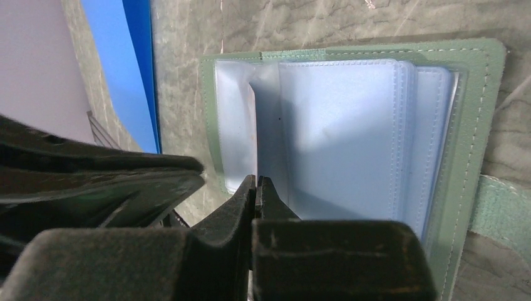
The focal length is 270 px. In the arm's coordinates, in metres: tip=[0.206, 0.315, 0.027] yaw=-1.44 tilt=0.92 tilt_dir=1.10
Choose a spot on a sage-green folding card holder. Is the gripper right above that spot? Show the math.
Sage-green folding card holder: pixel (473, 58)
Where the gripper would land: (285, 171)
Gap right in the image ≈ 0.079 m
Gap up in the image ≈ 0.068 m
Image right, in the arm's axes = (cos(yaw), sin(yaw)) = (cos(-1.44), sin(-1.44)) = (0.130, -0.991)
Image up, in the arm's axes = (-sin(yaw), cos(yaw)) = (0.991, 0.130)
Move = gap right × image right + gap up × image up = 0.079 × (0.130, -0.991) + 0.068 × (0.991, 0.130) = (0.078, -0.069) m
New position = tip + move = (0.206, 0.315) + (0.078, -0.069) = (0.284, 0.246) m
Length of the move = √(0.078² + (-0.069)²) = 0.104 m
Lined up (within 0.02 m)? 0.104 ≥ 0.02, so no
